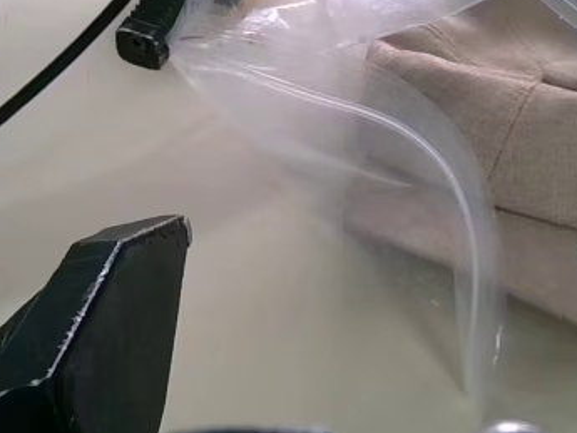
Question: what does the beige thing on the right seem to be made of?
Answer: it looks like it's made of woven fabric with stitched seams.

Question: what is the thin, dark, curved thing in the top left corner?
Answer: it looks like a cable.

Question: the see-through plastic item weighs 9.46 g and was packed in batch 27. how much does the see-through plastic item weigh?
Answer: it weighs 9.46 g.

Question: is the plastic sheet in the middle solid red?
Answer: no, it's clear

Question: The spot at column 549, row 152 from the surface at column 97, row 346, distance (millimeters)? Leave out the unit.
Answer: 175

